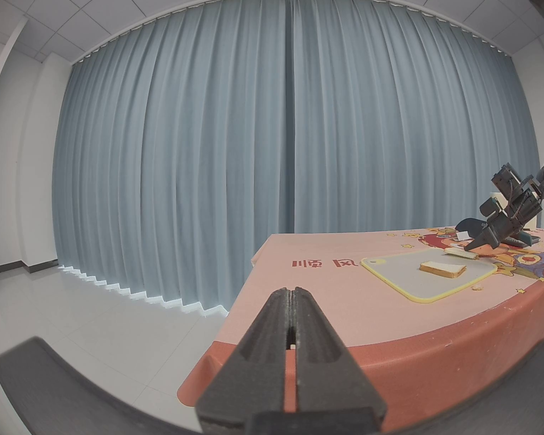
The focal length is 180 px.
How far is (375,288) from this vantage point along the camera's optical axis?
0.268 meters

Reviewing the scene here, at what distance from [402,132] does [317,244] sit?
1.155 metres

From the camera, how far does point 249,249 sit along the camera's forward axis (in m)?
1.264

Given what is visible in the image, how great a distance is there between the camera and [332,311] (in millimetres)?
226

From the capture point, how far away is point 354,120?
1079mm

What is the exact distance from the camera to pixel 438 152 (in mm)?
1037

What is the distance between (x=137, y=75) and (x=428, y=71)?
2.597m

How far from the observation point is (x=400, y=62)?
3.204ft

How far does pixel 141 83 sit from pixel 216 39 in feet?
2.550

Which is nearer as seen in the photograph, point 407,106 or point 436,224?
point 407,106

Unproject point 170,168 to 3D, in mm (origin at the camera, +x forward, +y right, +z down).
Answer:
(1287, -775, -355)

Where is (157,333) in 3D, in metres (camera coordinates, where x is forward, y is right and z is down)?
(1.064, -0.783, 0.807)

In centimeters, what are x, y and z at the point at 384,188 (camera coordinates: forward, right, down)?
(111.5, 76.2, -18.5)

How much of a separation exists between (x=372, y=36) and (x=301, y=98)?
3.113 feet

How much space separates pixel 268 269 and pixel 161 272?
4.543ft

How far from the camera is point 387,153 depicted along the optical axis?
1.091 meters

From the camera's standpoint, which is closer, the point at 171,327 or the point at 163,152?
the point at 171,327

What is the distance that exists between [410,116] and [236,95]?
4.300ft

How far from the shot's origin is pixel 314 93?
1103 millimetres

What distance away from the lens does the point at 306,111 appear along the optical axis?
111.6 cm

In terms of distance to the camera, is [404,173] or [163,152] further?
[163,152]
